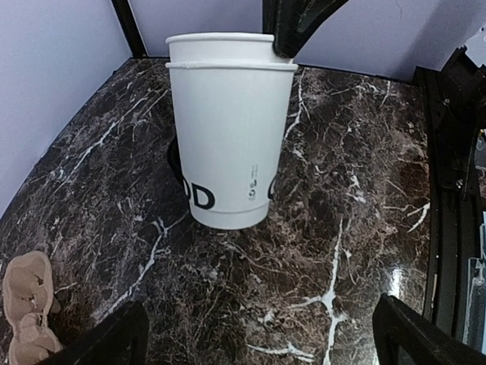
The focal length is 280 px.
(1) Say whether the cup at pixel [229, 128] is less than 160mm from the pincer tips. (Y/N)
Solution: Y
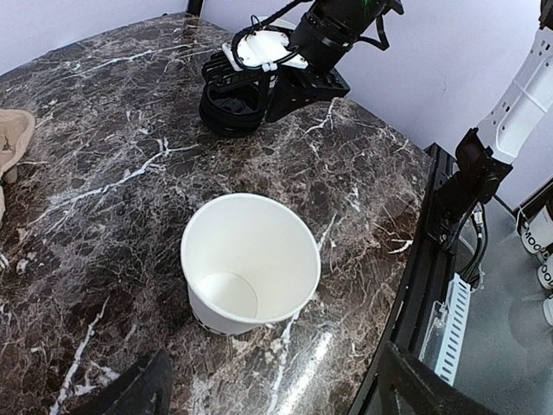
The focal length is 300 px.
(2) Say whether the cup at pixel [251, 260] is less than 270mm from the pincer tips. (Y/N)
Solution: Y
